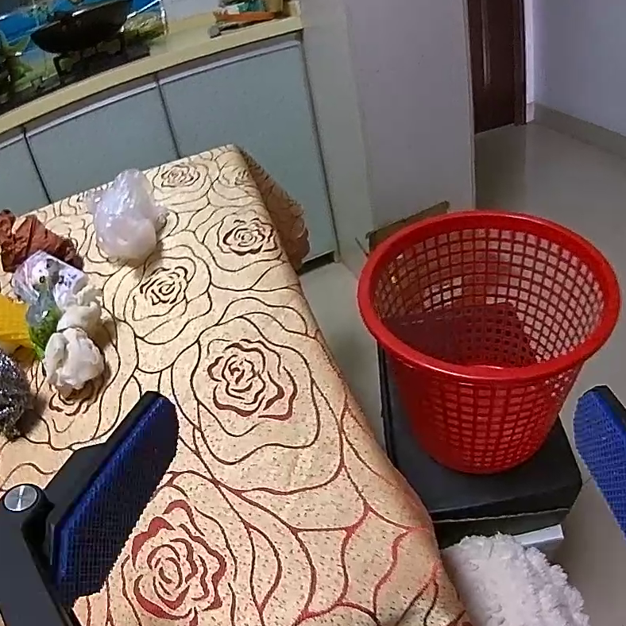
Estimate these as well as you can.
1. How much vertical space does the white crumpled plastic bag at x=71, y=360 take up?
4.2 centimetres
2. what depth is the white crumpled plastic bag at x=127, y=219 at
41.3 centimetres
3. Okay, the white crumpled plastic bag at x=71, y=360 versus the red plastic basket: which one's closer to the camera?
the white crumpled plastic bag
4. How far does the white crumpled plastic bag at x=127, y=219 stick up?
7.0 centimetres
